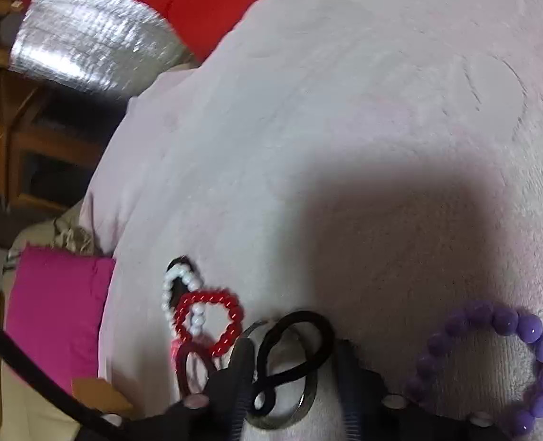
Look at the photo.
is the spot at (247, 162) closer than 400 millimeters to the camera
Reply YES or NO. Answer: YES
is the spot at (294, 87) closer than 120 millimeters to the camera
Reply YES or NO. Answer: NO
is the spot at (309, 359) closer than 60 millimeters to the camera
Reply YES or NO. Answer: NO
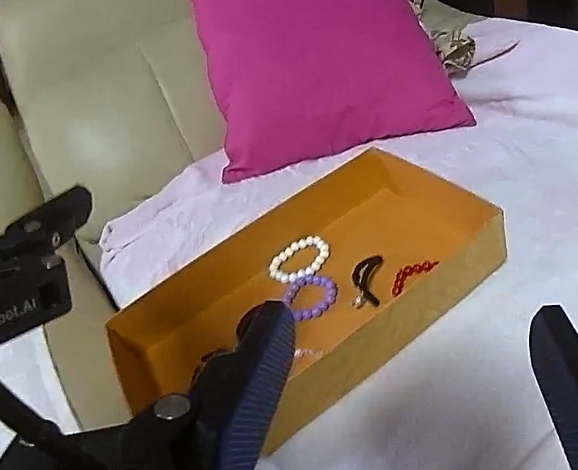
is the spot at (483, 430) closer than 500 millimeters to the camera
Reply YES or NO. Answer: YES
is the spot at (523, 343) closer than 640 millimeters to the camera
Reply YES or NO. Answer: YES
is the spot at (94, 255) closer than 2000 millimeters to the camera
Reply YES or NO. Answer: YES
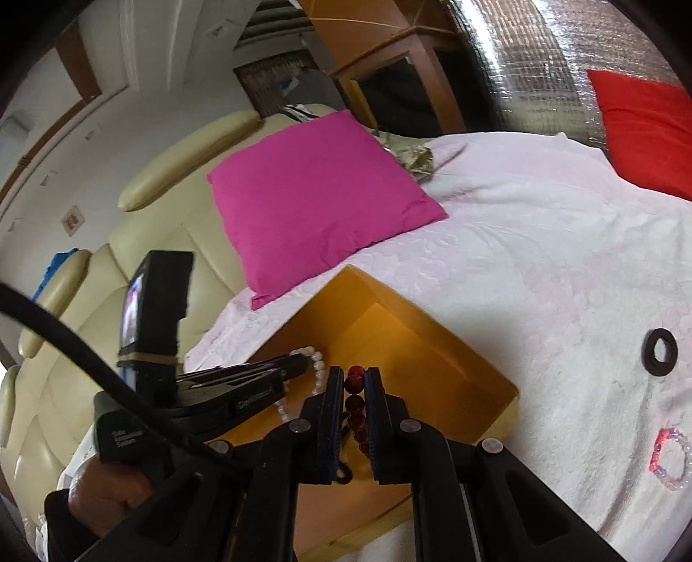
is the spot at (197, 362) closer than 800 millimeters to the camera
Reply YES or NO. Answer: YES
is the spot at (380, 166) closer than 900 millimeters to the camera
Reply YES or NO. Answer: YES
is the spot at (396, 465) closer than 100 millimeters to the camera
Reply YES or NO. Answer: YES
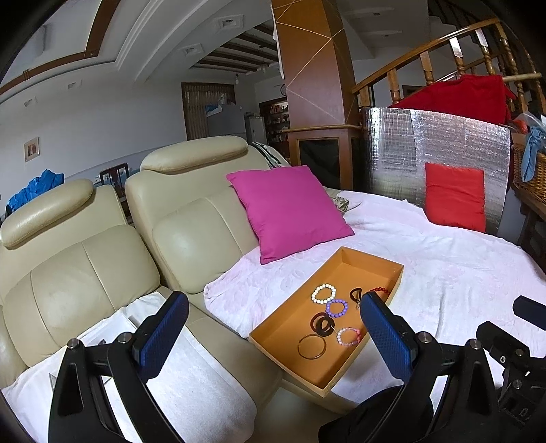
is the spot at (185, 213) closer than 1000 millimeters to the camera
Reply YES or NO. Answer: YES
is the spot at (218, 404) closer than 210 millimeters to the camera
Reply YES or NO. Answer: NO
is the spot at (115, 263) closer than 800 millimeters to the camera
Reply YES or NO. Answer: YES
